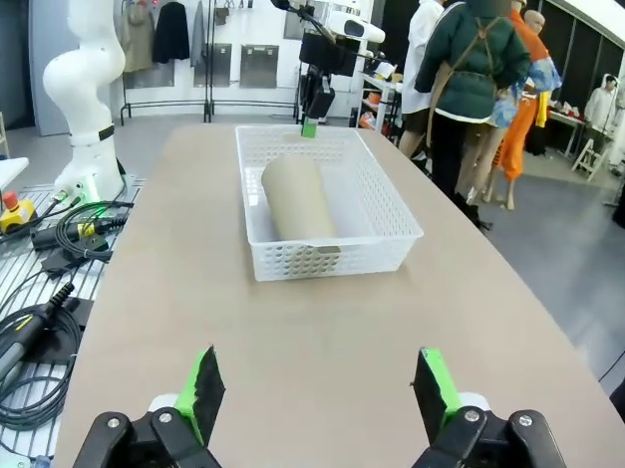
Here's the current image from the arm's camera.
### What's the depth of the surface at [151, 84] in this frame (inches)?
around 138.2 in

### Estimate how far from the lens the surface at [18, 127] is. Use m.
around 3.541 m

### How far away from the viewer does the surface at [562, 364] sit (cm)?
around 34.8 cm

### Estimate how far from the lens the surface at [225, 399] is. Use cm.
around 29.6 cm

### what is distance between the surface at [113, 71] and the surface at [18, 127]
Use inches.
around 182.1 in

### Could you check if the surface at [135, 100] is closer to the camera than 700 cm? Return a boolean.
true

